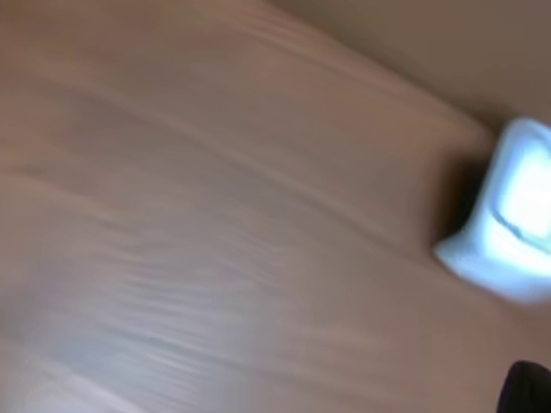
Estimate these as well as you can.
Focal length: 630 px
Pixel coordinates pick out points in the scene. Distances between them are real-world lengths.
[INFO] measured distance point (456, 277) to point (505, 213): 8.3 cm
[INFO] point (528, 330) vs point (16, 113) nearer: point (16, 113)
[INFO] point (505, 213) range from camera: 56.8 cm
[INFO] nearer the camera, point (456, 277) or point (234, 332): point (234, 332)
[INFO] range to point (367, 186): 60.1 cm
[INFO] Euclidean point (16, 113)–point (367, 186): 31.6 cm
[INFO] distance from camera to point (546, 365): 64.3 cm
